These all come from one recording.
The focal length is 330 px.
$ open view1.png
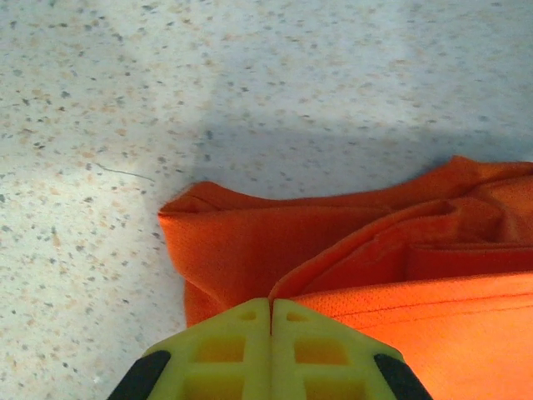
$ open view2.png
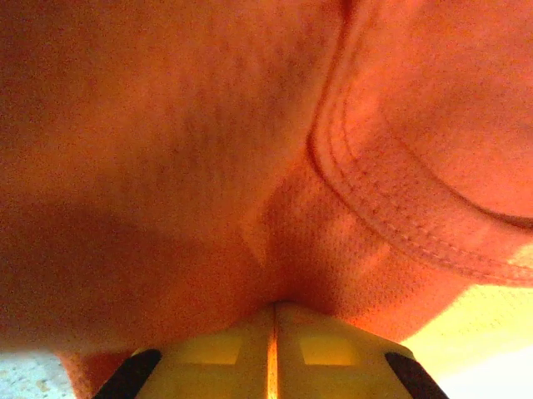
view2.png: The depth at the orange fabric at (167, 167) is 6.8 cm.
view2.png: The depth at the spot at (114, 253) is 7.2 cm.
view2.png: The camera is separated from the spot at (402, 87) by 8.2 cm.
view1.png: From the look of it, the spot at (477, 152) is 20.0 cm from the camera.
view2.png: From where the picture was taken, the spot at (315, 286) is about 9.6 cm away.
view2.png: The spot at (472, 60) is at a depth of 8.3 cm.
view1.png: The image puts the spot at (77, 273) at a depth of 15.5 cm.
